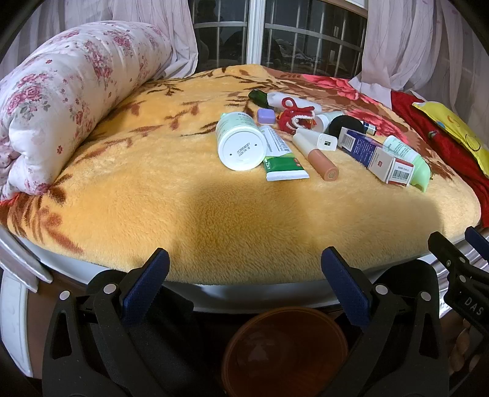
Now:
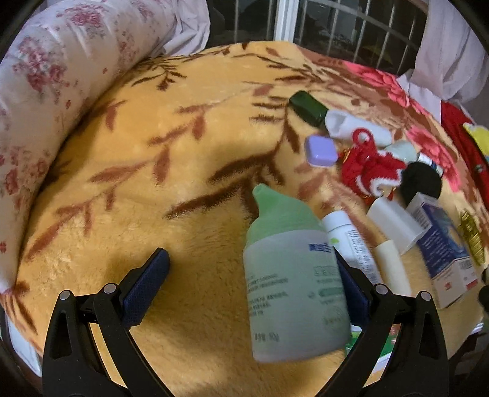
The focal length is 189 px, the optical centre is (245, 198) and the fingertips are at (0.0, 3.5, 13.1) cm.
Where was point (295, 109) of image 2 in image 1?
[253, 101]
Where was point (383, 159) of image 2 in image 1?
[301, 109]
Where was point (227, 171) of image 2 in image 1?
[211, 124]
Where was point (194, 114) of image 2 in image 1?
[192, 105]
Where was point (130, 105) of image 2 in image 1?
[149, 102]
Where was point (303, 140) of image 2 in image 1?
[256, 113]
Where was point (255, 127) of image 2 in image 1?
[227, 108]
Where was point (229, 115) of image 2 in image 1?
[212, 105]
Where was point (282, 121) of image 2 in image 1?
[244, 106]
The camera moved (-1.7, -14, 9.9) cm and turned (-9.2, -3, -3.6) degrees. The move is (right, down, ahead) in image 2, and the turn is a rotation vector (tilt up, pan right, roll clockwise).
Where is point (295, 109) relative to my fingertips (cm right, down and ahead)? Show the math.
Same point in image 1: (253, 101)
Lens distortion: too large to triangulate
Estimated depth ≈ 21.2 cm
Right of the camera ≈ 6.2 cm
Down from the camera ≈ -11.1 cm
From the fingertips = (right, down, depth) − fingertips = (6.2, -11.1, 21.2) − (0.0, 3.5, 13.1) = (6.2, -14.6, 8.1) cm
Would closing now pinch that exact spot? no
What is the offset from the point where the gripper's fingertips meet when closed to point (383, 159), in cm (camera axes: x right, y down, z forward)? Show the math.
Same point in image 1: (301, 109)
Lens distortion: too large to triangulate
Estimated depth ≈ 13.7 cm
Right of the camera ≈ 12.7 cm
Down from the camera ≈ -3.6 cm
From the fingertips = (right, down, depth) − fingertips = (12.7, -3.6, 13.7) − (0.0, 3.5, 13.1) = (12.7, -7.1, 0.6) cm
Would closing now pinch that exact spot? no
